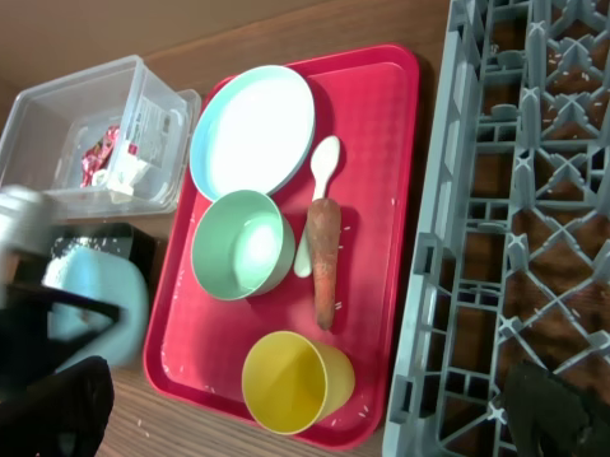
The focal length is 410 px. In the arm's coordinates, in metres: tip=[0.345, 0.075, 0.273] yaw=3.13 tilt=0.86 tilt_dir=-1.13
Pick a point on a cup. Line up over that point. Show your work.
Cup: pixel (299, 373)
Where the gripper would land: (465, 371)
Offset right in the picture ≈ -0.142 m
Offset up in the picture ≈ -0.003 m
Picture right, in the arm's axes = (cos(yaw), sin(yaw)) = (cos(3.13), sin(3.13)) = (-1.000, 0.012)
Picture up, in the arm's axes = (-sin(yaw), cos(yaw)) = (-0.012, -1.000)
Move = offset right × picture right + offset up × picture up = -0.142 × (-1.000, 0.012) + (-0.003) × (-0.012, -1.000) = (0.142, 0.001) m
Target = tip + move = (0.345, 0.075) + (0.142, 0.001) = (0.487, 0.076) m
Distance to move = √(0.142² + 0.001²) = 0.142 m
Lined up before moving (within 0.02 m)? 0.142 ≥ 0.02, so no
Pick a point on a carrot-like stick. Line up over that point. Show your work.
Carrot-like stick: pixel (325, 209)
Where the gripper would land: (465, 371)
Offset right in the picture ≈ -0.112 m
Offset up in the picture ≈ 0.150 m
Picture right, in the arm's axes = (cos(yaw), sin(yaw)) = (cos(3.13), sin(3.13)) = (-1.000, 0.012)
Picture up, in the arm's axes = (-sin(yaw), cos(yaw)) = (-0.012, -1.000)
Move = offset right × picture right + offset up × picture up = -0.112 × (-1.000, 0.012) + 0.150 × (-0.012, -1.000) = (0.110, -0.151) m
Target = tip + move = (0.345, 0.075) + (0.110, -0.151) = (0.455, -0.076) m
Distance to move = √(0.110² + (-0.151)²) = 0.187 m
Lined up before moving (within 0.02 m)? 0.187 ≥ 0.02, so no
